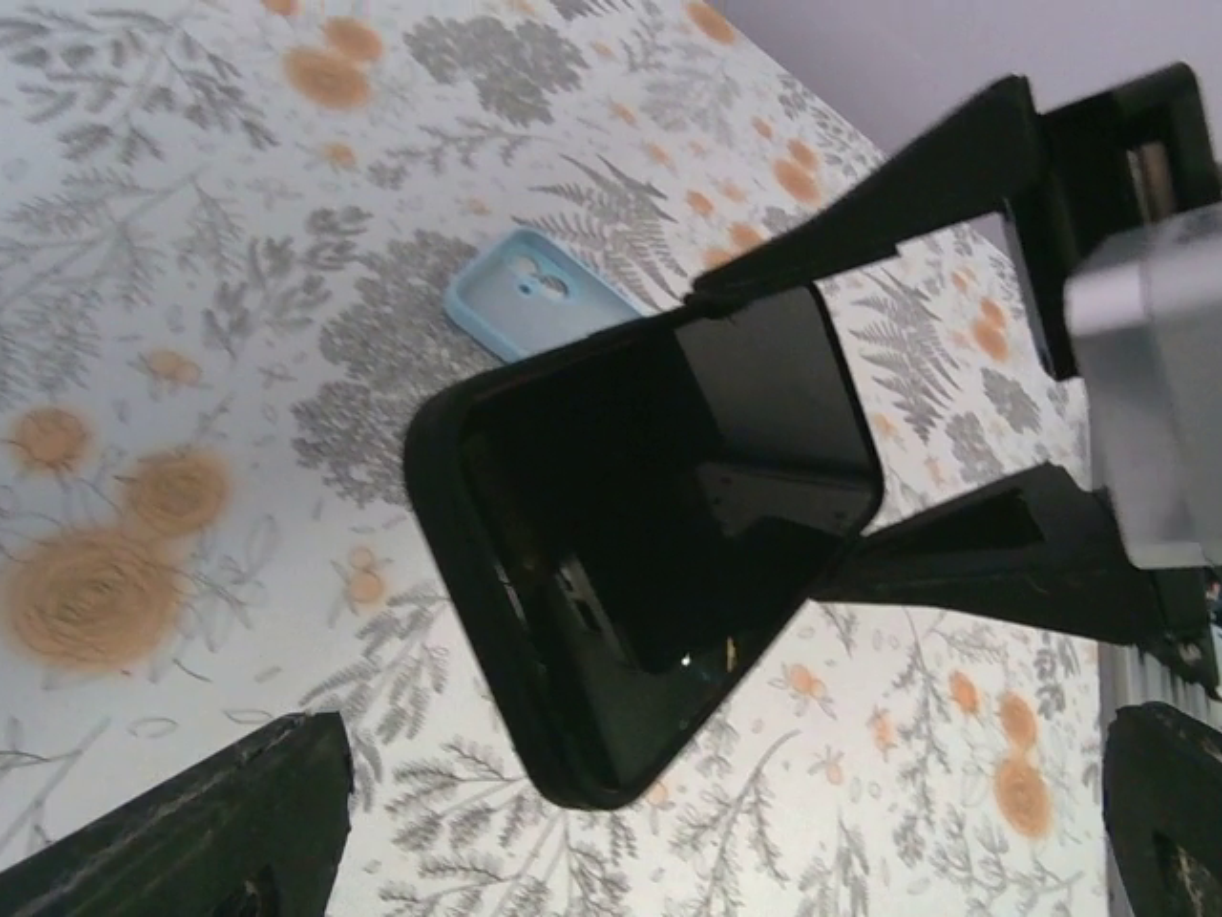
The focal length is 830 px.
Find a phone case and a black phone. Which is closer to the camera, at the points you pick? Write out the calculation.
Phone case: at (531, 300), depth ≈ 40.2 cm
Black phone: at (644, 472), depth ≈ 15.7 cm
Comparison: 15.7 < 40.2
Closer: black phone
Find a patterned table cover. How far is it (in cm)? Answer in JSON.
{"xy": [210, 176], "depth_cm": 34.3}
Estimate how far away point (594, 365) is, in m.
0.152
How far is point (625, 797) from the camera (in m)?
0.136
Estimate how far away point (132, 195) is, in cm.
31.9
